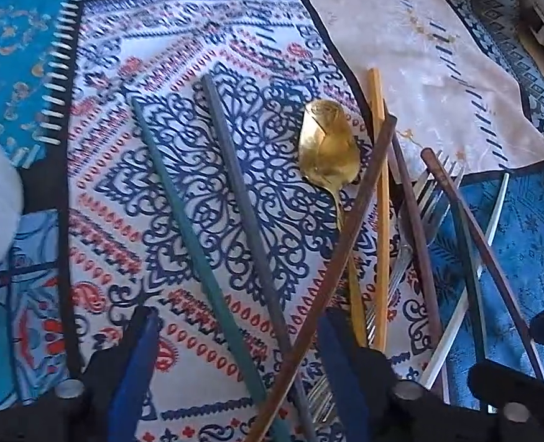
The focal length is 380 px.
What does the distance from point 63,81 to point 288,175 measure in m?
0.148

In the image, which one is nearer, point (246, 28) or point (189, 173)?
point (189, 173)

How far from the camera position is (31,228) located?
0.160 metres

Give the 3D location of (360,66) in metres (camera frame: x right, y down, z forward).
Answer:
(0.060, -0.102, 0.235)

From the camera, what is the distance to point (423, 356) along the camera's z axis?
0.171 metres

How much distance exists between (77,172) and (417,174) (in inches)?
7.36

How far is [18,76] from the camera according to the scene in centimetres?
19.3

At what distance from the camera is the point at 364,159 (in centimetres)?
20.7

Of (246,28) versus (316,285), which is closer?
(316,285)

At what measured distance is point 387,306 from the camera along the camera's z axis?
167mm

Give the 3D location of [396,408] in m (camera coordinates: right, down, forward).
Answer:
(0.028, 0.040, 0.073)

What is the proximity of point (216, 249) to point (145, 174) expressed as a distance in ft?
0.171

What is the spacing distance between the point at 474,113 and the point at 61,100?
275 mm

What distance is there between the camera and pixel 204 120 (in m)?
0.201

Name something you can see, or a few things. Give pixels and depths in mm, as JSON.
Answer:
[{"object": "steel fork", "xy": [427, 187], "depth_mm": 207}, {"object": "grey chopstick", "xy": [256, 249], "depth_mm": 173}, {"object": "gold spoon", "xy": [327, 147], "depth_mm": 191}, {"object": "brown chopstick", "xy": [327, 290], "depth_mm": 168}, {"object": "teal chopstick", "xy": [200, 255], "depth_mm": 168}]

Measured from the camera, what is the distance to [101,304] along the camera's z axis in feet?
0.504

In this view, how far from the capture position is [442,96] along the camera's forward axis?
243 mm

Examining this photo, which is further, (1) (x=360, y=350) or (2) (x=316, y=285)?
(2) (x=316, y=285)
